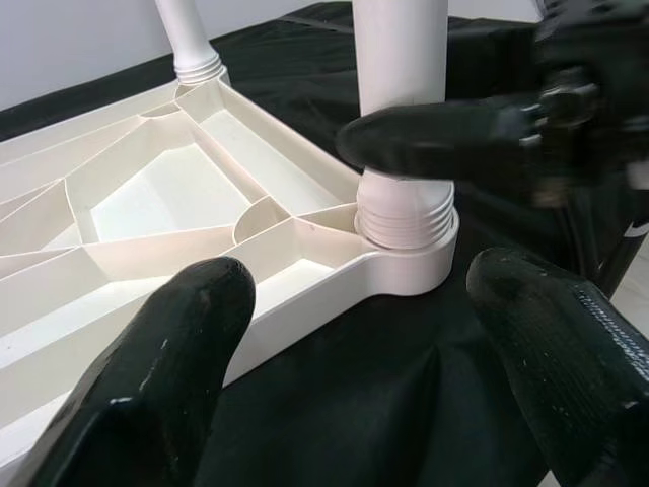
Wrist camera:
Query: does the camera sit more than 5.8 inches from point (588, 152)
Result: no
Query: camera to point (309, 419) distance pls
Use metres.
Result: 0.172 metres
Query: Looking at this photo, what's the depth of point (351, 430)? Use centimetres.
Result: 16.8 centimetres
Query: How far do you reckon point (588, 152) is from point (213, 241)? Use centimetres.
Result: 16.7 centimetres
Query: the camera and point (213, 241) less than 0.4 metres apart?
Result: yes
